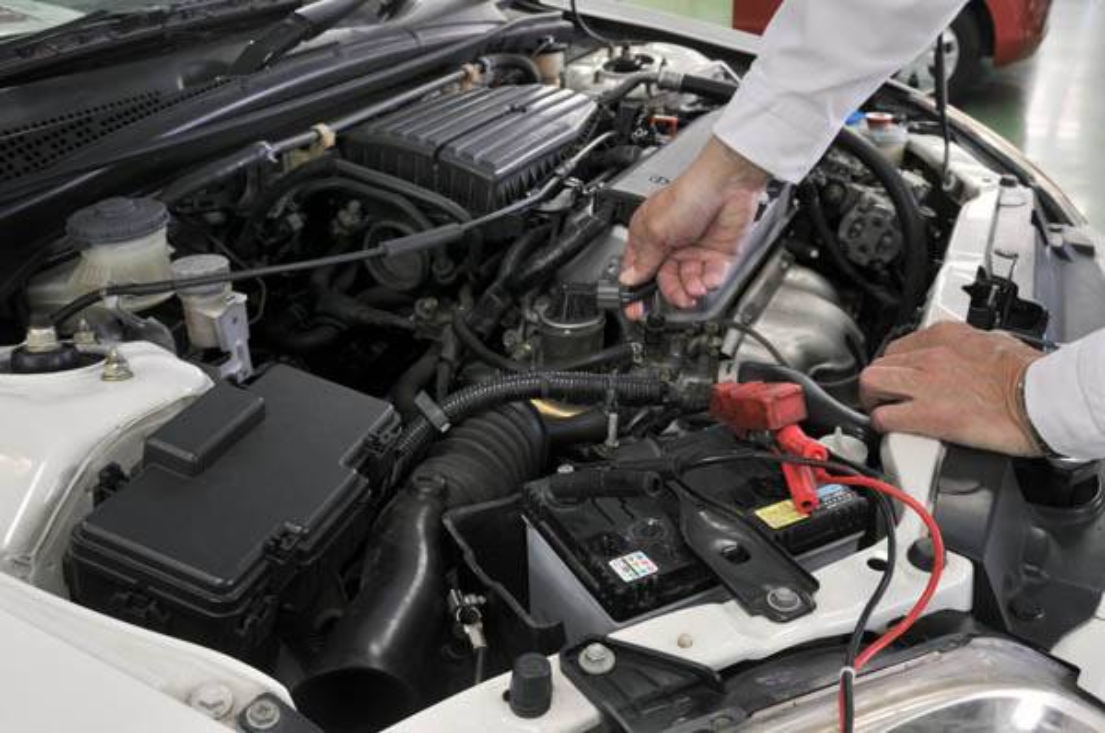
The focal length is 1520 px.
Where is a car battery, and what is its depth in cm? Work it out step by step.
Pixel: (652, 547)
Edges: (531, 570), (862, 496)
Apparent size = √((862 − 531)² + (570 − 496)²) = 339 px
True size ≈ 21.0 cm
Depth = focal length × true size ÷ apparent size = 1520 × 21.0 ÷ 339 = 94.2 cm
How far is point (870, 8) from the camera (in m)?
1.155
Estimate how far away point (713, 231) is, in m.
1.219
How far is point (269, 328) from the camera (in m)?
1.297
